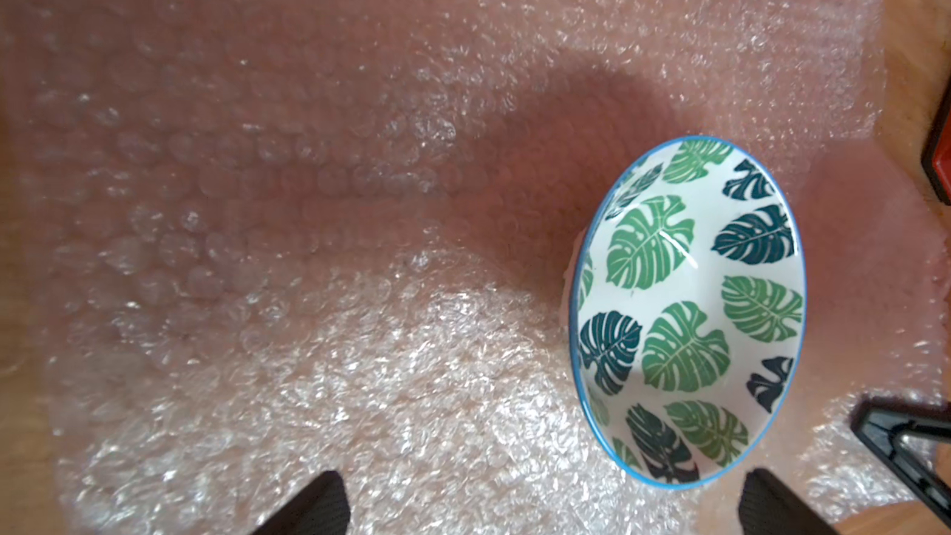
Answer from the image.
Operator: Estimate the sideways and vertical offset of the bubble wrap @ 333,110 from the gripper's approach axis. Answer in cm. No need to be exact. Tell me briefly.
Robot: The gripper should go 7 centimeters left and 7 centimeters up.
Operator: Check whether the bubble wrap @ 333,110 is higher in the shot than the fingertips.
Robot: Yes.
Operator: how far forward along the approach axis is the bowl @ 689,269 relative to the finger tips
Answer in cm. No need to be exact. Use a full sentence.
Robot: The approach-axis offset between the TCP and the bowl @ 689,269 is 11 centimeters.
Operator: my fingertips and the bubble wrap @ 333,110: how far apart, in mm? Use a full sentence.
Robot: From the end effector fingertips to the bubble wrap @ 333,110 it is 129 millimeters.
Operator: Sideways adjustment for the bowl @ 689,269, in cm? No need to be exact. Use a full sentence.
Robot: Seen from the wrist camera, the bowl @ 689,269 is offset from the fingertips by 7 centimeters right.
